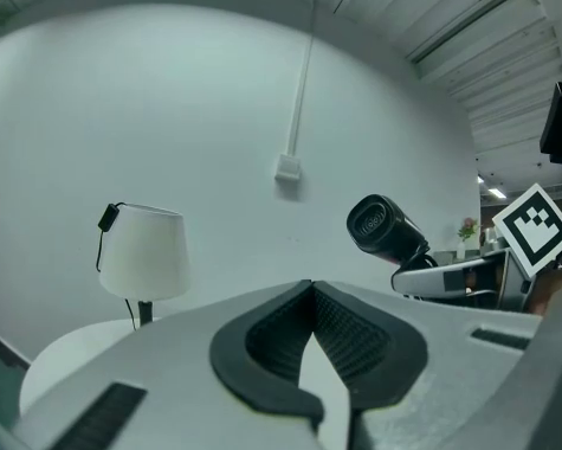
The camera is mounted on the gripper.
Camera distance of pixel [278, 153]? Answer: 0.663 m
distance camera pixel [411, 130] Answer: 0.846 m
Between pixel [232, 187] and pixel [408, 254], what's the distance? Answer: 0.583 m
